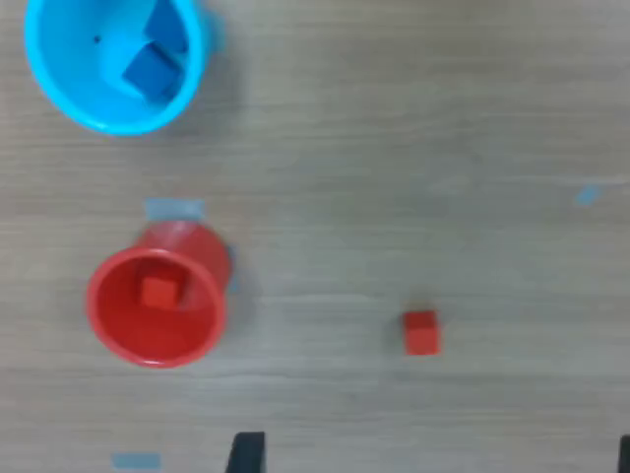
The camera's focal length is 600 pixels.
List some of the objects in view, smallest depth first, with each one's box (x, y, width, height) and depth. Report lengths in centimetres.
1. blue cube: [123, 43, 58, 58], 38.4 cm
2. blue cup: [25, 0, 192, 135], 40.6 cm
3. red cube: [139, 262, 47, 48], 45.1 cm
4. red cup: [88, 221, 143, 147], 45.7 cm
5. red cube: [403, 310, 38, 46], 46.9 cm

